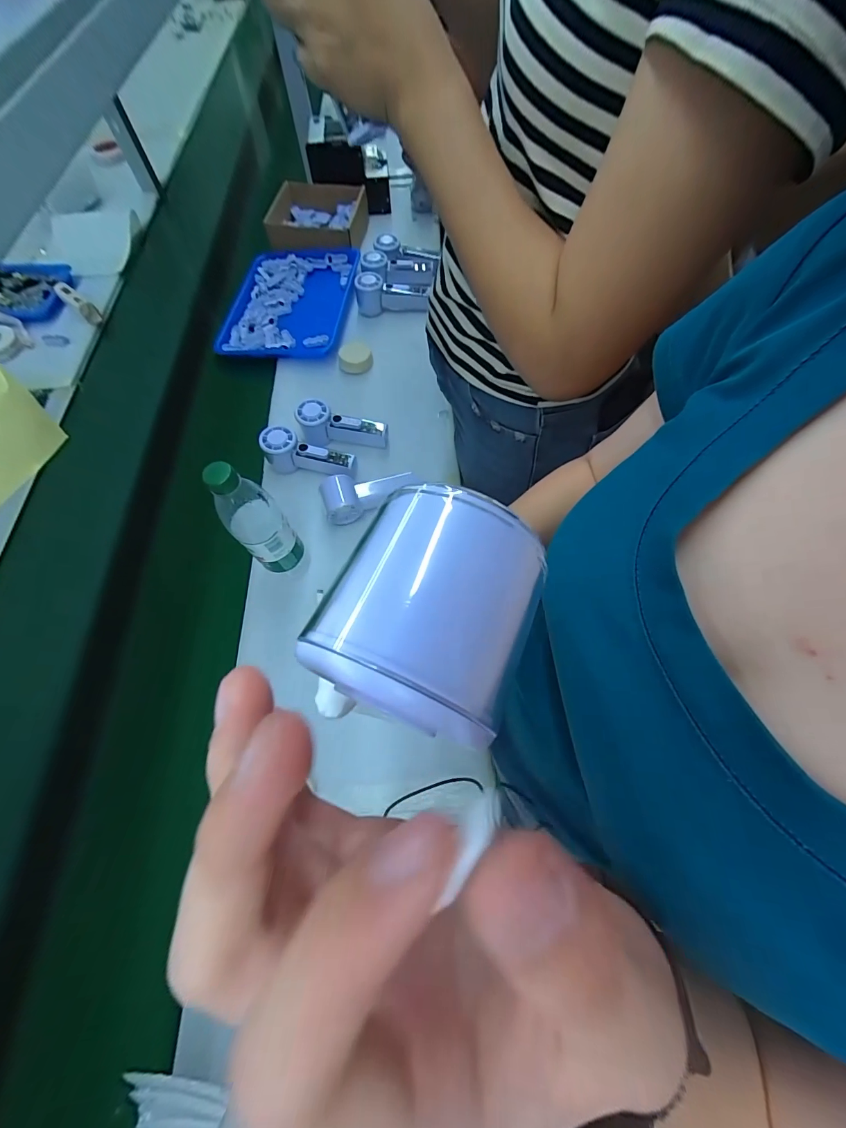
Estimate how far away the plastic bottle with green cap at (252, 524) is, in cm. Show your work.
Edge pixels: (205, 467), (297, 566)
Real span ≈ 16.4 cm
Span in the image = √((297 − 205)² + (566 − 467)²) = 135 px
Focal length ≈ 400 px
Depth = focal length × real span / span in the image = 400 × 16.4 / 135 = 48.6 cm
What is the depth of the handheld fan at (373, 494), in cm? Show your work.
Edge pixels: (320, 484), (420, 482)
Real span ≈ 15.6 cm
Span in the image = √((420 − 320)² + (484 − 482)²) = 100 px
Depth = focal length × real span / span in the image = 400 × 15.6 / 100 = 62.4 cm
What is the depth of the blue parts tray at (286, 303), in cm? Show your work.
Edge pixels: (215, 351), (358, 252)
Real span ≈ 36.7 cm
Span in the image = √((358 − 215)² + (351 − 252)²) = 174 px
Depth = focal length × real span / span in the image = 400 × 36.7 / 174 = 84.4 cm
